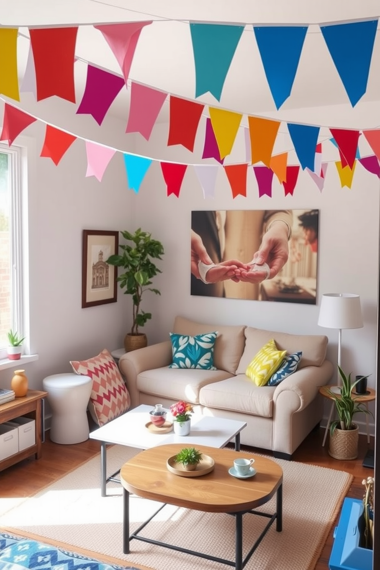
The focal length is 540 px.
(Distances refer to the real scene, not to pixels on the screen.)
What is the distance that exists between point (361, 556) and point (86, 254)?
348 cm

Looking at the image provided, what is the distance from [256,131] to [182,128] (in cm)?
39

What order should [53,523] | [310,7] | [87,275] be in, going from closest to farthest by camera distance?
[310,7], [53,523], [87,275]

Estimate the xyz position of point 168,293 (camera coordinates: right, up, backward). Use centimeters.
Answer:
(-21, -8, -531)

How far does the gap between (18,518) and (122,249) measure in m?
2.77

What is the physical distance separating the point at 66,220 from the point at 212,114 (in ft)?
7.54

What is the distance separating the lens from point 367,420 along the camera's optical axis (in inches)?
167

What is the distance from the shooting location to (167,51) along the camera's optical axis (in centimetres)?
322

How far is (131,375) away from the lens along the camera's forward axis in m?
4.50

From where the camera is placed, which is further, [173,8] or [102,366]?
[102,366]

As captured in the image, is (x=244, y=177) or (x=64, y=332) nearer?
(x=244, y=177)

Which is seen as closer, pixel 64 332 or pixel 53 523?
pixel 53 523

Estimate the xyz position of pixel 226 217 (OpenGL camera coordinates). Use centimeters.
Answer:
(34, 62, -495)

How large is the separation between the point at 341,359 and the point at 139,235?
2.09 meters

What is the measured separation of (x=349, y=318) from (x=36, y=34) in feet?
10.1

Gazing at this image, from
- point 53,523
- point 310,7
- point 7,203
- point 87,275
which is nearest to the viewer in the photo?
point 310,7

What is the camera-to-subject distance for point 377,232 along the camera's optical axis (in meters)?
4.29

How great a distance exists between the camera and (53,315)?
4.41m

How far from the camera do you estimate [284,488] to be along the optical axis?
3449 millimetres

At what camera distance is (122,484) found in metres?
2.69

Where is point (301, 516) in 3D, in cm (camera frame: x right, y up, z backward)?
(64, -132, -310)

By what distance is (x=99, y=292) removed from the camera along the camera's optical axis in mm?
4961

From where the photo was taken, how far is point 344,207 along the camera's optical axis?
4.45 metres
